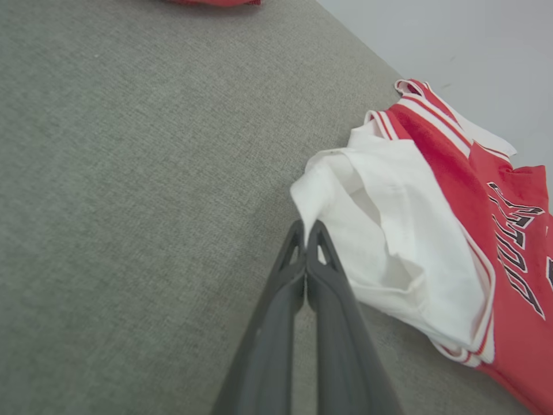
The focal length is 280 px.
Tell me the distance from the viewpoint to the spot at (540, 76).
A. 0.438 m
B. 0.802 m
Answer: A
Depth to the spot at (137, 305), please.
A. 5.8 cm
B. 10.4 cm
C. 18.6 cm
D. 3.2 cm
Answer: B
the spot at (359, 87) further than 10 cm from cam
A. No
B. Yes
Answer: B
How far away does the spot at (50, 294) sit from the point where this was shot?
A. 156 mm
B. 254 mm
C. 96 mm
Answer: C
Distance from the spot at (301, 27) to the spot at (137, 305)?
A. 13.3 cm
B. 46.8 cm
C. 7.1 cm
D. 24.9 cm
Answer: D
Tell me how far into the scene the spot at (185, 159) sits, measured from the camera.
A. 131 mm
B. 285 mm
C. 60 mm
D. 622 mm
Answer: A
